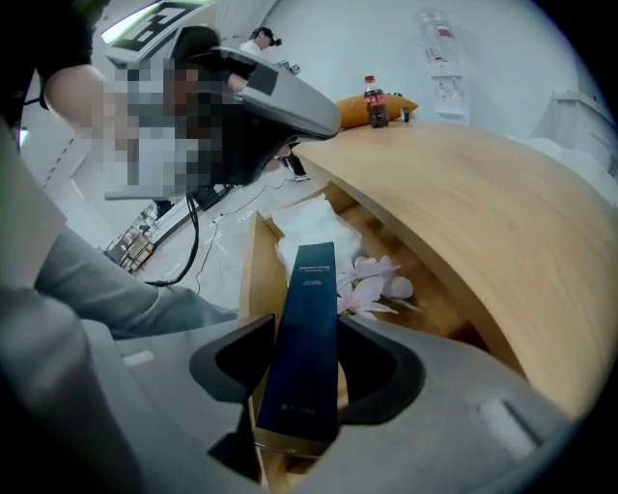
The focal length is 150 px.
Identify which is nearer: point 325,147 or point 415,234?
point 415,234

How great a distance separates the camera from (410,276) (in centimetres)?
14.8

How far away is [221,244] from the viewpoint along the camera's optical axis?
3.598ft

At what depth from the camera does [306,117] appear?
7.7cm

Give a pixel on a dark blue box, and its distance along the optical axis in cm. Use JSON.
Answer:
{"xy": [304, 318], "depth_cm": 10.5}

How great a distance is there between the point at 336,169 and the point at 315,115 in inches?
4.35

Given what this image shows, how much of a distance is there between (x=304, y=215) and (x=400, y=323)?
17.0cm

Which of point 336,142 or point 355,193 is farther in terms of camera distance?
point 336,142

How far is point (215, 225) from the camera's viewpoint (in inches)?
55.46

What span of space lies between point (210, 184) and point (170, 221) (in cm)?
278.6

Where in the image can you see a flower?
(373, 286)

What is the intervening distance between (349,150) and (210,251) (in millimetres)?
1222

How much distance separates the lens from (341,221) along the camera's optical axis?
0.197 m

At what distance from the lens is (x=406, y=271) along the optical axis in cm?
15.5

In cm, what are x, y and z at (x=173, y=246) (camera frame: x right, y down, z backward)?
(-172.9, 2.5, -151.9)

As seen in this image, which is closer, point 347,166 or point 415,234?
point 415,234

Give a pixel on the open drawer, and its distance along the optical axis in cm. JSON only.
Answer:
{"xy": [252, 260], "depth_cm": 16.8}

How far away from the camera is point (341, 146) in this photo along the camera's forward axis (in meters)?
0.278

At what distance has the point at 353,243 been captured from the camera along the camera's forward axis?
17.5 cm

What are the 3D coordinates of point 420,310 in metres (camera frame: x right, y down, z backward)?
(0.117, 0.067, -0.119)
